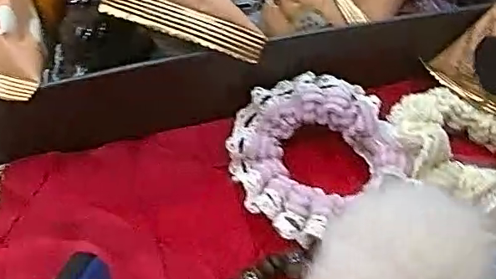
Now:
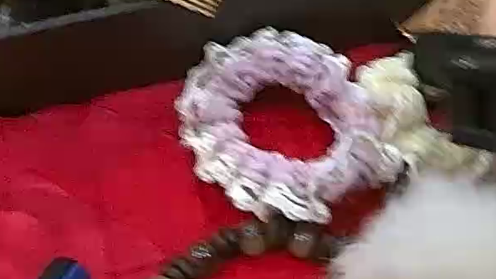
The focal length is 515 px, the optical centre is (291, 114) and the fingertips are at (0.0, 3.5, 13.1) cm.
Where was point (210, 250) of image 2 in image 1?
[258, 274]
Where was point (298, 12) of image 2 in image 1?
[333, 57]
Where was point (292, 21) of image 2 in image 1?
[328, 65]
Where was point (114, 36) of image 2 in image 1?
[165, 81]
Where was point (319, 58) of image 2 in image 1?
[353, 99]
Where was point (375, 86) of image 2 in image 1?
[404, 124]
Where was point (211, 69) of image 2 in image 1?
[256, 111]
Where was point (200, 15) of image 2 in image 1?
[245, 62]
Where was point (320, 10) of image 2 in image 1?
[354, 54]
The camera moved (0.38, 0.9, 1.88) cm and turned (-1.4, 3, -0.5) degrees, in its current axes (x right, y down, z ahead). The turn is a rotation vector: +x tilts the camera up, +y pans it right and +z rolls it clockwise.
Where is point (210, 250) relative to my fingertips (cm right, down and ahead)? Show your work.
Same point in image 1: (258, 274)
Lens distortion: too large to triangulate
Depth ≈ 14.1 cm
Right of the camera ≈ -2.3 cm
Down from the camera ≈ 3.9 cm
Offset = (right, down, depth) - fingertips = (-2.3, 3.9, 14.1) - (0.0, 3.5, 13.1) = (-2.3, 0.4, 1.0) cm
If I closed now, would that point be between the fingertips? maybe
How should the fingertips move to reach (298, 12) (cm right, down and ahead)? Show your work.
Same point in image 1: (333, 57)
Lens distortion: small
With the camera's turn undone = (333, 57) rotated by (1.4, -3, 0.5) degrees = (307, 45)
Shift in y = 45 - 12 = 33 px
Pixels from centre = 45 - 114 = -69 px
Depth = (focal length × move down - pixels from centre × move ahead) / shift = (515 × 0.9 - (-69) × 1.88) / 33 = (463.5 - (-129.72)) / 33 = 593.22 / 33 = 18.0 cm
Right of the camera = (x - centre x) × depth / focal length = (298 - 291) × 18.0 / 515 = 0.2 cm
Down from the camera = (y - centre y) × depth / focal length = (12 - 114) × 18.0 / 515 = -3.6 cm
Offset = (right, down, depth) - fingertips = (0.2, -3.6, 18.0) - (0.0, 3.5, 13.1) = (0.2, -7.1, 4.9) cm
If I closed now, would that point be between the fingertips? no
